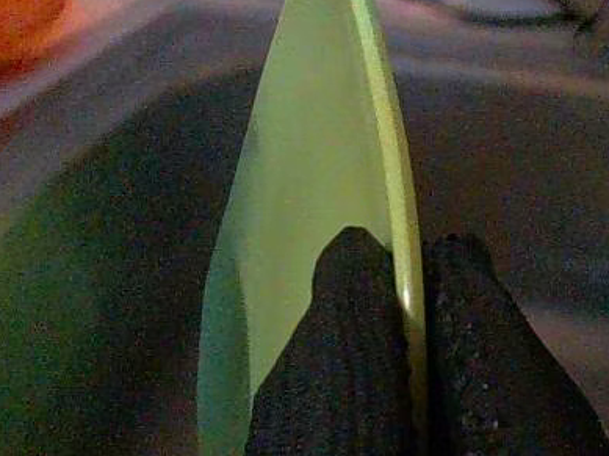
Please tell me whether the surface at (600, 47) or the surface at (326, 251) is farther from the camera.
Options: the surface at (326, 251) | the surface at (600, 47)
the surface at (600, 47)
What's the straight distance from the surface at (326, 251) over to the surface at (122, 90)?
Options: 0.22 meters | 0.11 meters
0.22 meters
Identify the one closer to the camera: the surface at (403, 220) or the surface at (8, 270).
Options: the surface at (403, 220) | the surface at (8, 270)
the surface at (403, 220)
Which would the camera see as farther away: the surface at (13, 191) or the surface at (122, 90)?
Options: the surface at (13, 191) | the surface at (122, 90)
the surface at (122, 90)
